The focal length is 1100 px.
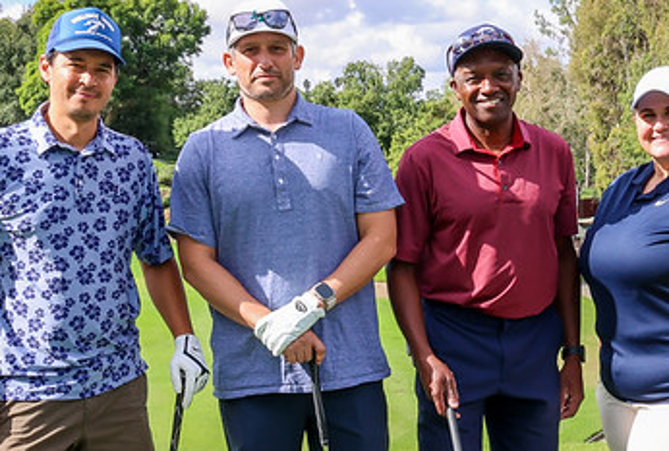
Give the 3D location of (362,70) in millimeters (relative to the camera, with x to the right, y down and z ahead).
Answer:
(1911, -10351, 75539)

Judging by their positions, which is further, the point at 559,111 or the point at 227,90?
the point at 227,90

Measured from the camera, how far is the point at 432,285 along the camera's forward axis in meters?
3.69

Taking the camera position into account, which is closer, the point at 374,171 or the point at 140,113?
the point at 374,171

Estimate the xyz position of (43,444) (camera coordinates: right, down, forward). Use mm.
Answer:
(-864, 649, 3236)

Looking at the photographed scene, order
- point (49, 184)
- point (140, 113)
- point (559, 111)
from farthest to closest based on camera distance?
point (140, 113) → point (559, 111) → point (49, 184)

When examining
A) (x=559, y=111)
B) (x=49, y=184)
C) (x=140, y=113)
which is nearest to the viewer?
(x=49, y=184)

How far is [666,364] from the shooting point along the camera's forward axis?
10.9 ft

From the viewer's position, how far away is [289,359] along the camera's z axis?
3.41 meters

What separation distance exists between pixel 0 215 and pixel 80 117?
374 millimetres

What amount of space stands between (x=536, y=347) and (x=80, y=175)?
1.58 m

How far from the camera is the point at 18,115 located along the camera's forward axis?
222 ft

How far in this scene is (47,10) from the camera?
6830 cm

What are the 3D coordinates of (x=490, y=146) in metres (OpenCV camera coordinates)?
(0.52, -0.26, 3.73)

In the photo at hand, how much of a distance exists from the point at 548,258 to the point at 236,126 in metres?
1.12

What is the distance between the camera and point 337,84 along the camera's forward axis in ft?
242

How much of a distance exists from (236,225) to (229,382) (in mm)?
500

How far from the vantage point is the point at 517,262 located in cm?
362

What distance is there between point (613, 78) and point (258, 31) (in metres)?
38.6

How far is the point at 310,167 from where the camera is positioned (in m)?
3.53

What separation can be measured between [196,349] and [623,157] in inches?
1367

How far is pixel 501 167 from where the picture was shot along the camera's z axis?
3.69 m

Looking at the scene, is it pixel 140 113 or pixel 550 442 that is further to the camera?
pixel 140 113
